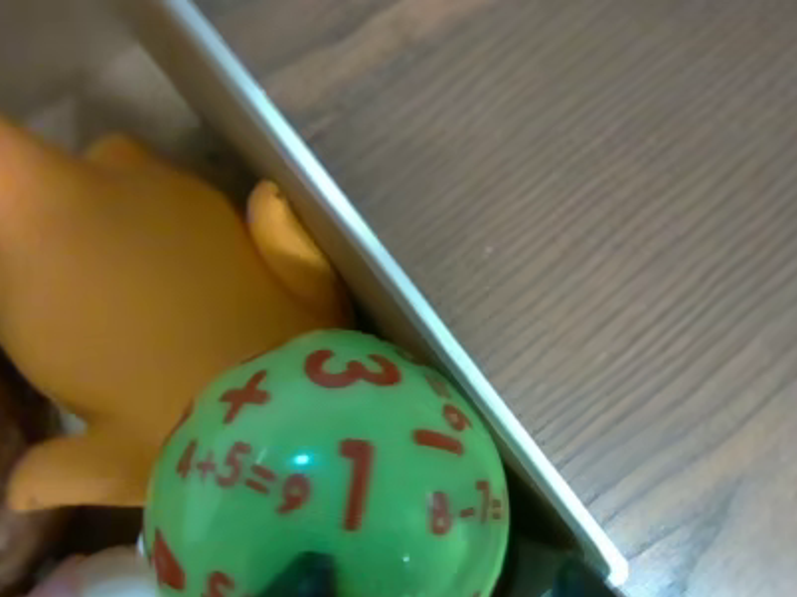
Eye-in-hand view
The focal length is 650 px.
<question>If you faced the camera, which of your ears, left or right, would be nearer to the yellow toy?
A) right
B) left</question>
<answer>A)</answer>
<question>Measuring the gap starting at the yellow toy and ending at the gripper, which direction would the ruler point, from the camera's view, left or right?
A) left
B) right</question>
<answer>B)</answer>
